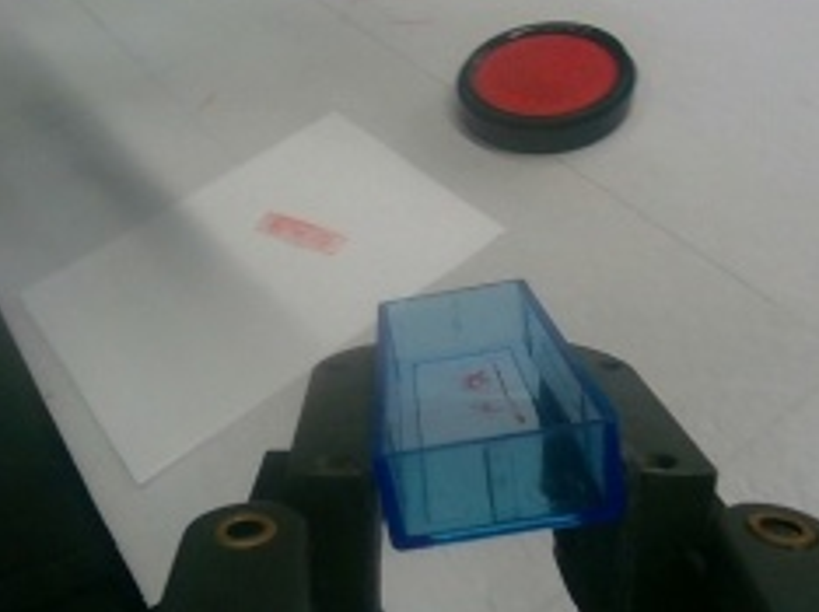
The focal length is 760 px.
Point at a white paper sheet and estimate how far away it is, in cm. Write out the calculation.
Pixel: (253, 278)
Edge pixels: (79, 390), (411, 168)
Apparent size = √((411 − 79)² + (390 − 168)²) = 399 px
Physical size ≈ 14.5 cm
Distance = focal length × physical size / apparent size = 760 × 14.5 / 399 = 27.6 cm
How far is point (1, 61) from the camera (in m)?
0.385
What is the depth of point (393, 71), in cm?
33.4
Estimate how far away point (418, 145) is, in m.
0.302
